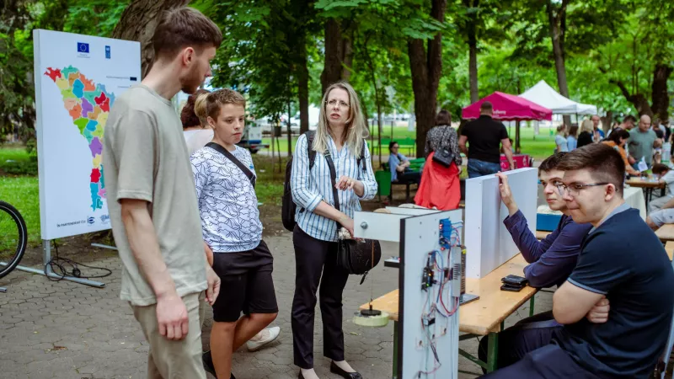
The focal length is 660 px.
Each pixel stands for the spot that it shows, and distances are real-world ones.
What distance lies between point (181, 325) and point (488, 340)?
5.92 feet

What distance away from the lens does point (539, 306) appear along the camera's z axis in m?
6.45

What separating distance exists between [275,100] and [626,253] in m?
16.1

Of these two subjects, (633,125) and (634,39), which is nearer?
(633,125)

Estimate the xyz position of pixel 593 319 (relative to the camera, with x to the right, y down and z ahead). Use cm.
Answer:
(108, 55, 276)

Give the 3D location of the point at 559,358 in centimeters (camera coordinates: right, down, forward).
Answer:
(97, 73, 285)

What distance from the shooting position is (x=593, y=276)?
2.70m

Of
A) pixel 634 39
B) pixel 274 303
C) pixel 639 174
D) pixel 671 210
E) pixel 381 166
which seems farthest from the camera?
pixel 634 39

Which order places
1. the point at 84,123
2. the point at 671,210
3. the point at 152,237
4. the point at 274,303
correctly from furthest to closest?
the point at 84,123 → the point at 671,210 → the point at 274,303 → the point at 152,237

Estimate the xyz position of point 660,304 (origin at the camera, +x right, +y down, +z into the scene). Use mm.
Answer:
(1353, 480, 2746)

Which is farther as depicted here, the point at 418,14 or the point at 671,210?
the point at 418,14

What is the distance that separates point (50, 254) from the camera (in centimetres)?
780

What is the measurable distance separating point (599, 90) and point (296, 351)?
123 ft

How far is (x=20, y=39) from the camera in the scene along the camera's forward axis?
2316 cm

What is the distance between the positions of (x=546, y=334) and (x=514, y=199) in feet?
3.94

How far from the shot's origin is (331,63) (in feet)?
43.4

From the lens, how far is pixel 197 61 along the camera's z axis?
2.31 meters

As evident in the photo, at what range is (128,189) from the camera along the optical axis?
6.91 ft

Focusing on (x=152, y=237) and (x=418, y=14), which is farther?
(x=418, y=14)

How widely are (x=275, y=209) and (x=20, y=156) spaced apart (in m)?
14.4

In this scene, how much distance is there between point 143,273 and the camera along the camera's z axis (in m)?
2.16

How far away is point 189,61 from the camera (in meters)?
2.29

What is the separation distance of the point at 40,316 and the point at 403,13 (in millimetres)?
7575
